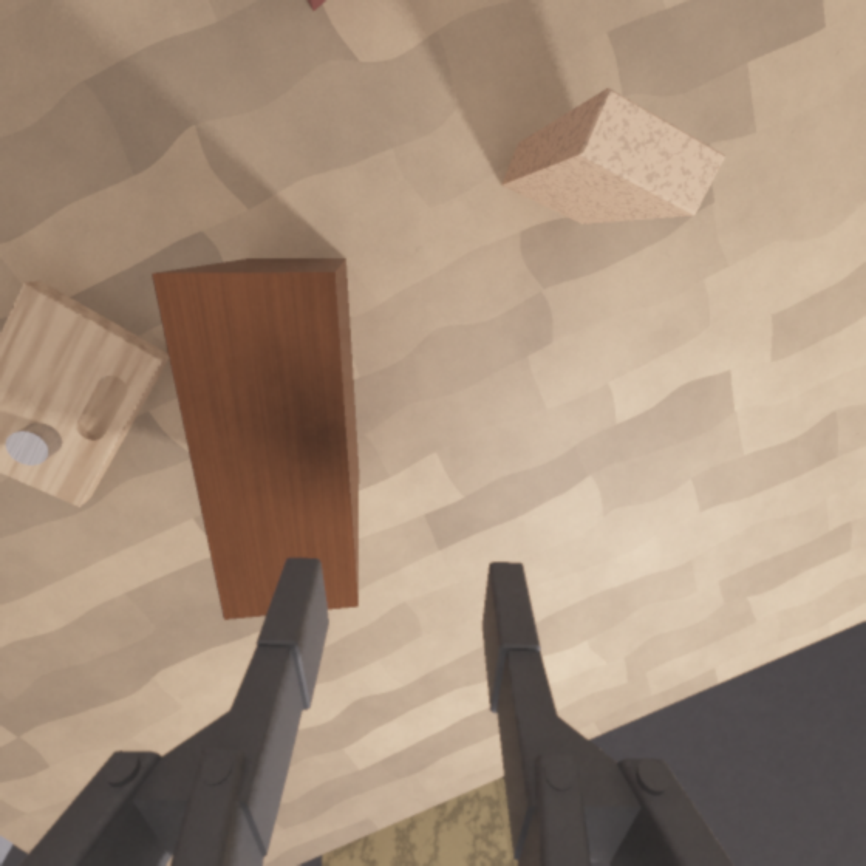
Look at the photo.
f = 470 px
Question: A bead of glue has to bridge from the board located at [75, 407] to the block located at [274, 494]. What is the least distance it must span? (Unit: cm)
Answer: Approx. 4.3 cm.

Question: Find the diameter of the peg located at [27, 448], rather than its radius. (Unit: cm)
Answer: Approx. 1.7 cm.

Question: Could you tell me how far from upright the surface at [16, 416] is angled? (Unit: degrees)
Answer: Approx. 90 degrees.

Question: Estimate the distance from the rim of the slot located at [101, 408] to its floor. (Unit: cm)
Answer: Approx. 0.6 cm.

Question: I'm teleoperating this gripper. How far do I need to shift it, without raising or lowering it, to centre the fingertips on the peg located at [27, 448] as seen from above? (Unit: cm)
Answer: Approx. 16.6 cm.

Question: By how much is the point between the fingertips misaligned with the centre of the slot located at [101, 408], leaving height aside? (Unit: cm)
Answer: Approx. 13.6 cm.

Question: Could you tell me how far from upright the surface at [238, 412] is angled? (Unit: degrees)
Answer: Approx. 90 degrees.

